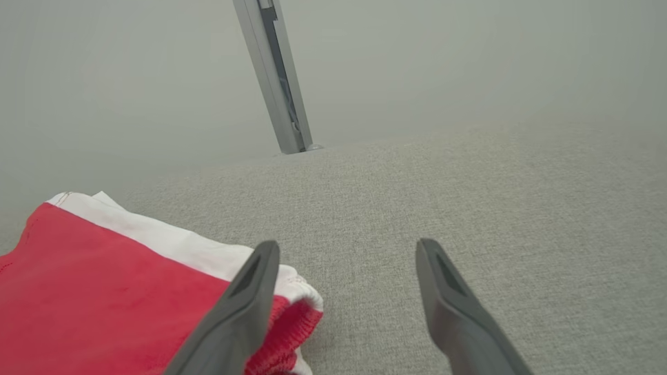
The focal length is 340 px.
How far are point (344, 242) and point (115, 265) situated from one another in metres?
0.151

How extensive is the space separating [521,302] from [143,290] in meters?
0.214

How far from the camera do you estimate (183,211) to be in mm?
306

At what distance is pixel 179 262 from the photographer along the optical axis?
21.5cm

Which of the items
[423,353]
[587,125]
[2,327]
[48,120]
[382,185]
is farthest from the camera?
[48,120]

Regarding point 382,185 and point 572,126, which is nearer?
point 382,185

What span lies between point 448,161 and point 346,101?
378mm

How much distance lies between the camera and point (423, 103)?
25.76 inches

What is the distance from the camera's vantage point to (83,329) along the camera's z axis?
18.3 cm

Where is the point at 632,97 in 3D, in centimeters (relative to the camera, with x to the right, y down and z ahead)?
(57.5, -17.4, 63.9)

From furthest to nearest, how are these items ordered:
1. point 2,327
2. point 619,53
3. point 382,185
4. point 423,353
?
point 619,53
point 382,185
point 2,327
point 423,353

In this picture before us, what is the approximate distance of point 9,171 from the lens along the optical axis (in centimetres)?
70.2

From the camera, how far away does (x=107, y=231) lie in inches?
9.89

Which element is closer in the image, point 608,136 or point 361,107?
point 608,136

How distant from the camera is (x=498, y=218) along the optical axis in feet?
0.752

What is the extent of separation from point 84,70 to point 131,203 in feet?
1.393

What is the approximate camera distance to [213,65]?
0.618 metres

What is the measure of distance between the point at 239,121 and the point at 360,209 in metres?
0.472

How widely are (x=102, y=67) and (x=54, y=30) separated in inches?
3.42

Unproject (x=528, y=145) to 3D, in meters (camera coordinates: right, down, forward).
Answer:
(0.182, -0.040, 0.316)

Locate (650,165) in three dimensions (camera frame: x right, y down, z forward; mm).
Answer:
(253, -19, 260)

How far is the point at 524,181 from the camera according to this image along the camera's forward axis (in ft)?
0.864

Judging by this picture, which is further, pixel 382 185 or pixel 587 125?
pixel 587 125
